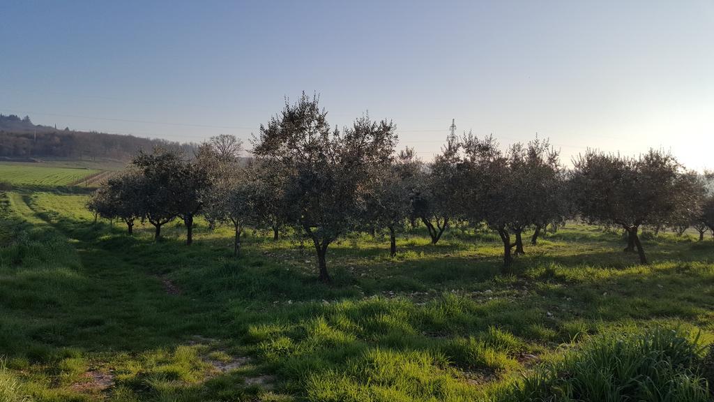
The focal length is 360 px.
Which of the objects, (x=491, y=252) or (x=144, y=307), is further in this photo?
(x=491, y=252)

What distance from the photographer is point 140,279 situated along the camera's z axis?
665 inches

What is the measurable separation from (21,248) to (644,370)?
2463 cm

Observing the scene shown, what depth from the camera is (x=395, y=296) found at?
1403cm

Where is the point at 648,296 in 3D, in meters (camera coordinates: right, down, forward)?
(11.37, 3.75, 14.12)

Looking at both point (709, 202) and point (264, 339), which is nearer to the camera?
point (264, 339)

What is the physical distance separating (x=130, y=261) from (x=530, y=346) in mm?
22843

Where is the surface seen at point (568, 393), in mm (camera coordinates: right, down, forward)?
(2739, 2486, 4676)

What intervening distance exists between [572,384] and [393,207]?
461 inches

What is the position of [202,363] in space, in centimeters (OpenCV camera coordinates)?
(-325, 341, 760)

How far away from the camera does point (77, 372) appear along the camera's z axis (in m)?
7.05

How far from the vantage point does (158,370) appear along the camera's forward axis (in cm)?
707

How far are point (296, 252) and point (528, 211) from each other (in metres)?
14.8

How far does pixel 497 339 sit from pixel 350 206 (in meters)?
8.24

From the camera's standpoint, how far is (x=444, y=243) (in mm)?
31031

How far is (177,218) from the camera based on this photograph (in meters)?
49.0

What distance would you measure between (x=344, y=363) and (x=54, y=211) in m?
65.4

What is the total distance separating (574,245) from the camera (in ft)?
114

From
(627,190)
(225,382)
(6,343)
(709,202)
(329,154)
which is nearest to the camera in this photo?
(225,382)

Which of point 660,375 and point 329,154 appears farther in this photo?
point 329,154

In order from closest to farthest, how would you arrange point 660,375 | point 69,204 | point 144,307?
point 660,375 → point 144,307 → point 69,204

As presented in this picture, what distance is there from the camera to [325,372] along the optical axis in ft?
21.6

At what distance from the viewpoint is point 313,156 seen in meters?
15.3
